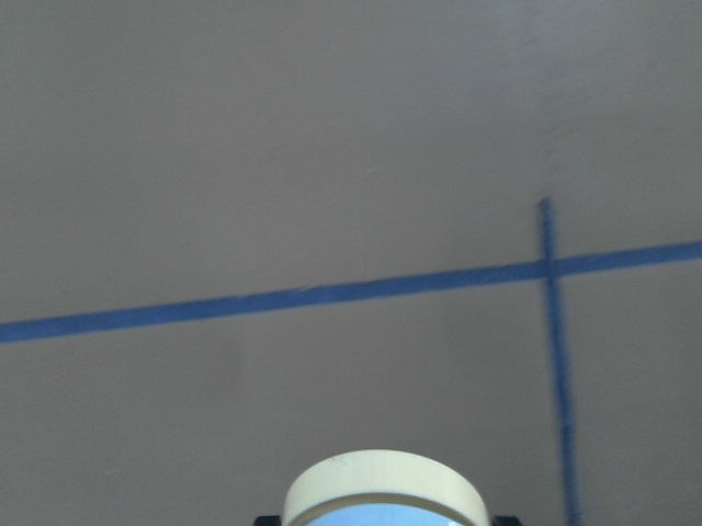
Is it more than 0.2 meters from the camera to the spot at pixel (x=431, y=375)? yes
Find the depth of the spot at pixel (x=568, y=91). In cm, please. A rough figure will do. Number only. 30
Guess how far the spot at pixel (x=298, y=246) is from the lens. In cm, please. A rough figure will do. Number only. 28
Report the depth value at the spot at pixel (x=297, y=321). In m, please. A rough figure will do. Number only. 0.28
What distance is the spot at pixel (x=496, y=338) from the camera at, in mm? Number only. 286
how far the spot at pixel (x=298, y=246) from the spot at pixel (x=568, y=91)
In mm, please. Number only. 184
